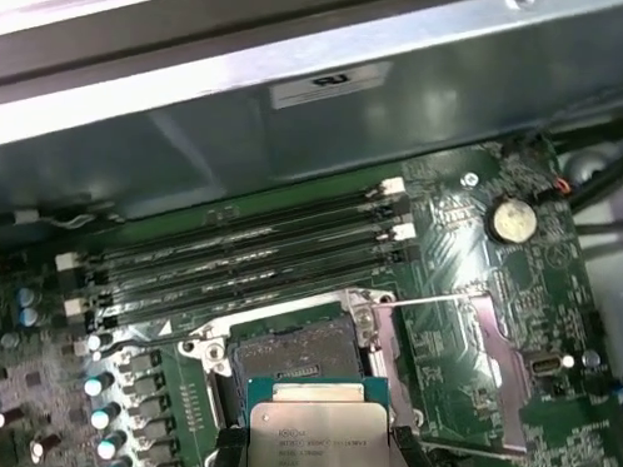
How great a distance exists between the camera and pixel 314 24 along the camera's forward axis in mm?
86

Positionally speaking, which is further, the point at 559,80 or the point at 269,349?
the point at 269,349

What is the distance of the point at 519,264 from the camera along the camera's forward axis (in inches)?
9.33

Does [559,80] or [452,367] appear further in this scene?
[452,367]

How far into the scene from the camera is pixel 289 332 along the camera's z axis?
0.226 m

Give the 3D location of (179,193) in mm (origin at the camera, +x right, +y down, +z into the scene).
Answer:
(-55, -17, 206)

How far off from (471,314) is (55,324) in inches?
7.66

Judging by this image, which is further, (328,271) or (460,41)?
(328,271)

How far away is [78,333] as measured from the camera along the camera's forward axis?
0.208 metres

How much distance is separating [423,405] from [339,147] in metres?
0.125

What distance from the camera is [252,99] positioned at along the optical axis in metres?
0.122

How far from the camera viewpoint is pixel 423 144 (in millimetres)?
228

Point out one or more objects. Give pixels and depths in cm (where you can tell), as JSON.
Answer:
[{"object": "cpu cover", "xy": [454, 374], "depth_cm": 23.1}, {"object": "thin wire lever", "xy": [424, 301]}]

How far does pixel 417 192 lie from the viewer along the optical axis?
0.781 ft

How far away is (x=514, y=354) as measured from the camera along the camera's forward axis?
0.230 meters

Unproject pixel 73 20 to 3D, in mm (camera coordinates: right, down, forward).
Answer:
(-41, -36, 84)

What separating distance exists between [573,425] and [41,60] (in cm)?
25.4

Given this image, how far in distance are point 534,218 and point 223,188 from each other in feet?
0.468
